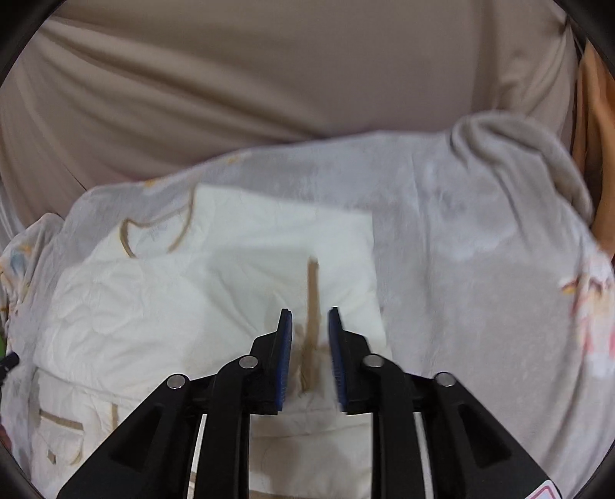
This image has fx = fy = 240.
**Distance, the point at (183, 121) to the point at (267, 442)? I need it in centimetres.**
Just about 48.0 centimetres.

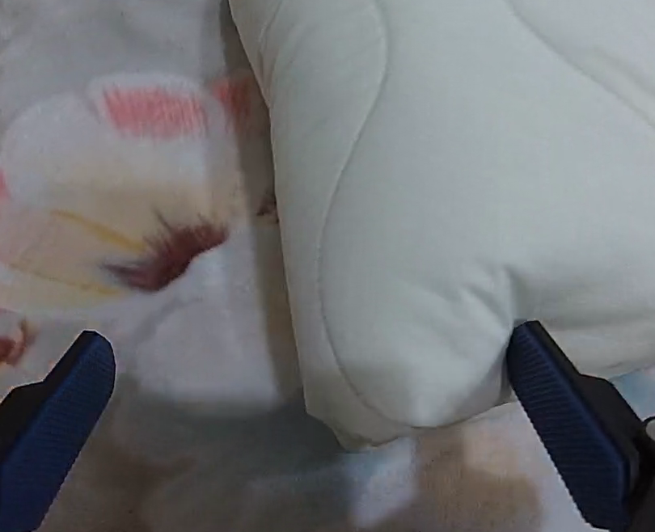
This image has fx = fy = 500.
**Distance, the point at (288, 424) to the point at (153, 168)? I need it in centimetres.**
Just about 14.1 centimetres.

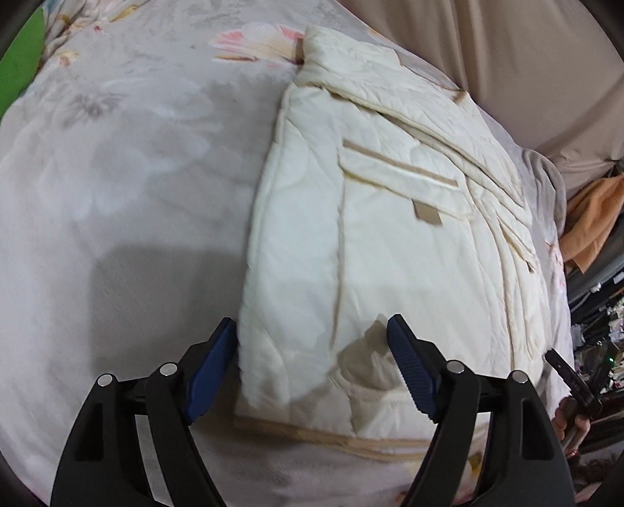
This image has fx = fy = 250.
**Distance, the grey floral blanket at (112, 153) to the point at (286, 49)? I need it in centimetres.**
Just about 30.1 centimetres.

